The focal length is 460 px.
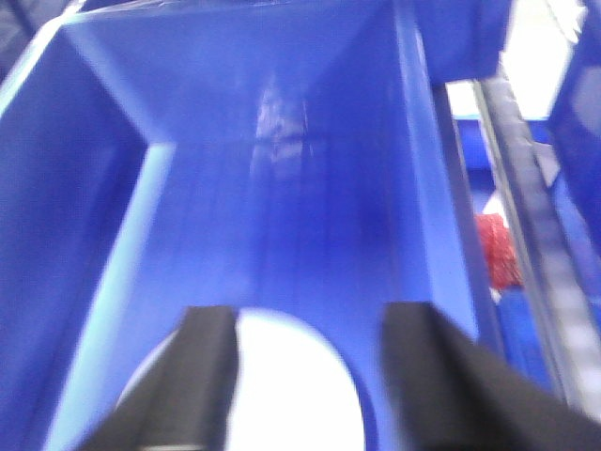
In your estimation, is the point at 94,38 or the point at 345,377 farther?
the point at 94,38

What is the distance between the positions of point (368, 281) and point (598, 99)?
250 mm

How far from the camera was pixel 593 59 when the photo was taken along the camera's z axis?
391 millimetres

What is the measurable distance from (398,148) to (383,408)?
8.04 inches

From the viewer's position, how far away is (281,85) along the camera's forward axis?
0.50m

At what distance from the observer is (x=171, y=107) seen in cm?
53.5

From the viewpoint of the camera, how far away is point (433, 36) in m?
0.49

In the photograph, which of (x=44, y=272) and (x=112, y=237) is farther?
(x=112, y=237)

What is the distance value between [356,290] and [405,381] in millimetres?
352

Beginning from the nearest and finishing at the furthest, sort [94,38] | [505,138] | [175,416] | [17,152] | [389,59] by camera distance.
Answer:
1. [175,416]
2. [17,152]
3. [389,59]
4. [94,38]
5. [505,138]

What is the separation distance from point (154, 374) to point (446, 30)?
482mm

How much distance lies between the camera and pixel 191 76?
0.50 metres

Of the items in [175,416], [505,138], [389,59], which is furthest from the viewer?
[505,138]

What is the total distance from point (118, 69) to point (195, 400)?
1.619 feet

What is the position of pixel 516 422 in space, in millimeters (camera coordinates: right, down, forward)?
(32, 31, 69)

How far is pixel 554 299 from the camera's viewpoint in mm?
415

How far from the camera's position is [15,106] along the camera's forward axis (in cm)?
40.4

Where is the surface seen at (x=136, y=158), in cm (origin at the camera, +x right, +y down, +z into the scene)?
(-20.0, -6.4, 57.2)

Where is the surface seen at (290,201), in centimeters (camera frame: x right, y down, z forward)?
(-1.0, -1.0, 51.4)

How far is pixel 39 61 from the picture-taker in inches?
17.21

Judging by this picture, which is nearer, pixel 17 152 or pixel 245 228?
pixel 17 152

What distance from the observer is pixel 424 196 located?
0.28 meters

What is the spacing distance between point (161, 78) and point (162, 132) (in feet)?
0.27
